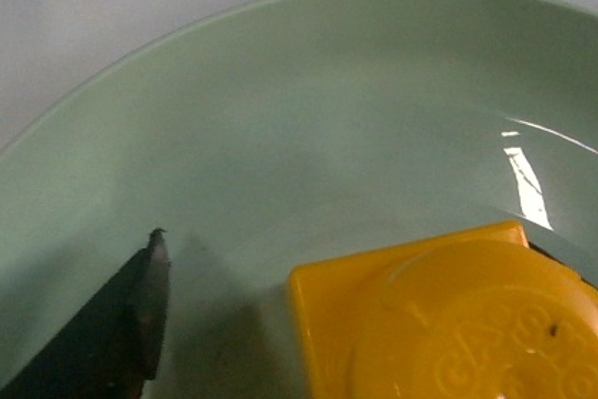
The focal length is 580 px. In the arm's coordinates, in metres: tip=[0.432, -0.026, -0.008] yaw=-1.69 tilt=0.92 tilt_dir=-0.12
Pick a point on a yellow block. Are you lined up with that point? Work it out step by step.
Yellow block: pixel (462, 352)
Going straight down, the gripper lands at: (333, 273)
Offset right in the image ≈ 0.011 m
Offset up in the image ≈ -0.015 m
Image right, in the arm's axes = (cos(yaw), sin(yaw)) = (cos(-1.69), sin(-1.69)) = (-0.119, -0.993)
Image up, in the arm's axes = (-sin(yaw), cos(yaw)) = (0.993, -0.119)
Move = offset right × image right + offset up × image up = 0.011 × (-0.119, -0.993) + (-0.015) × (0.993, -0.119) = (-0.016, -0.009) m
Goal = tip + move = (0.432, -0.026) + (-0.016, -0.009) = (0.416, -0.035) m
Length of the move = √((-0.016)² + (-0.009)²) = 0.018 m
Lined up (within 0.02 m)? 0.018 < 0.02, so yes
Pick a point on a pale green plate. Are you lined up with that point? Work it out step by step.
Pale green plate: pixel (300, 128)
Going straight down, the gripper lands at: (333, 273)
Offset right in the image ≈ -0.005 m
Offset up in the image ≈ 0.029 m
Image right, in the arm's axes = (cos(yaw), sin(yaw)) = (cos(-1.69), sin(-1.69)) = (-0.119, -0.993)
Image up, in the arm's axes = (-sin(yaw), cos(yaw)) = (0.993, -0.119)
Move = offset right × image right + offset up × image up = -0.005 × (-0.119, -0.993) + 0.029 × (0.993, -0.119) = (0.029, 0.002) m
Goal = tip + move = (0.432, -0.026) + (0.029, 0.002) = (0.461, -0.024) m
Length of the move = √(0.029² + 0.002²) = 0.029 m
Lined up (within 0.02 m)? 0.029 ≥ 0.02, so no
